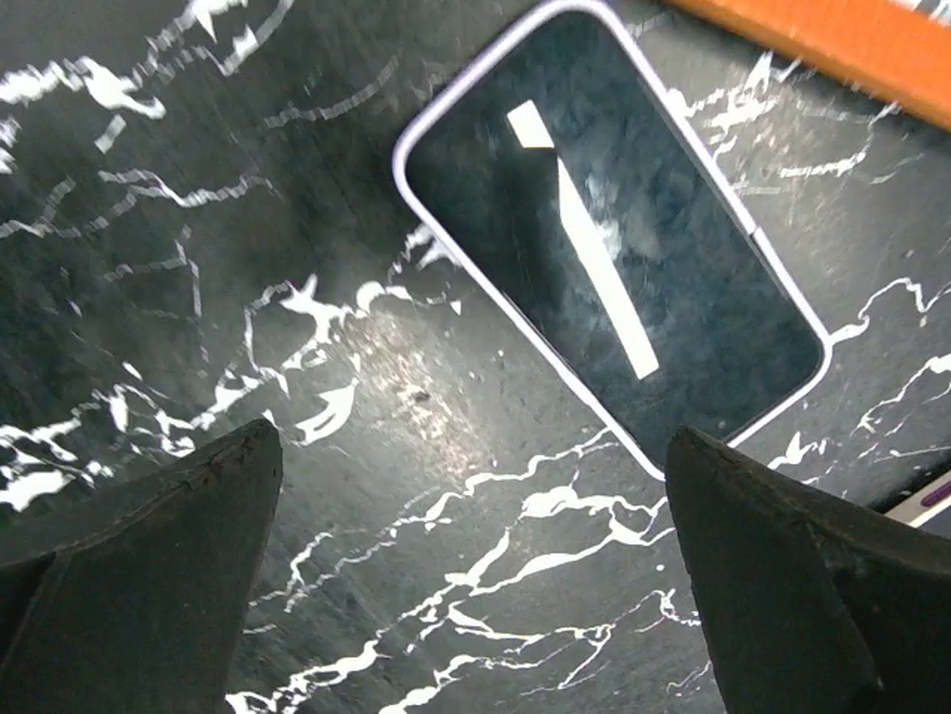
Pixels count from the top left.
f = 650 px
- Does the ray from the fingers go within 0.02 meters of the phone near x=559, y=179? Answer in JSON.
- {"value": false}
- How far forward must the end effector still travel before its fingertips draw even with the phone near x=559, y=179, in m? Answer in JSON.
- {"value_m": 0.079}
